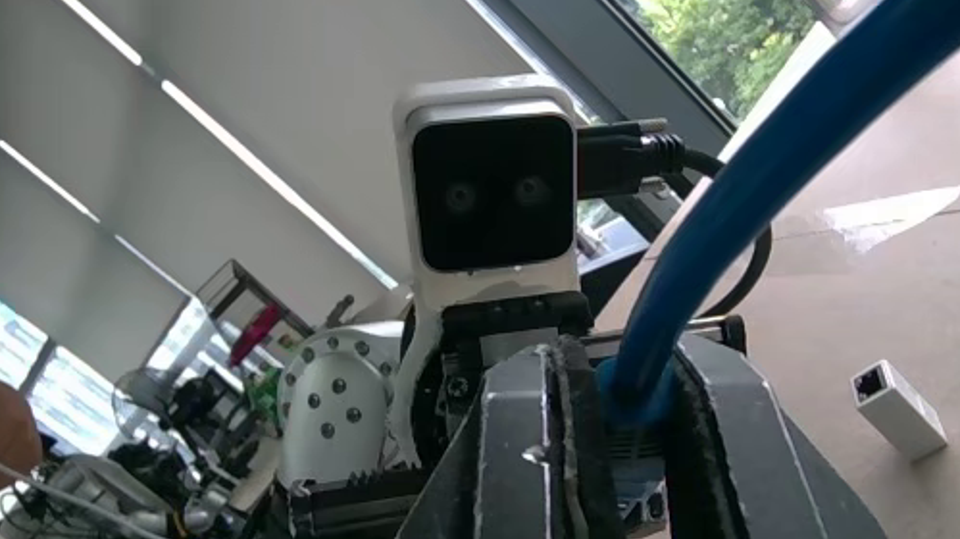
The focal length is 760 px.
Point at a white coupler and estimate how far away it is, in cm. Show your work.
Location: (899, 409)
Edges: (878, 432), (919, 394)
Size in pixels = √((919 - 878)² + (432 - 394)²) = 56 px
True size ≈ 2.1 cm
Depth = focal length × true size / size in pixels = 760 × 2.1 / 56 = 28.5 cm
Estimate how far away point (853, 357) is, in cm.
36.1
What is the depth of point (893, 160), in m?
0.466
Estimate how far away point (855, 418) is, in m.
0.329
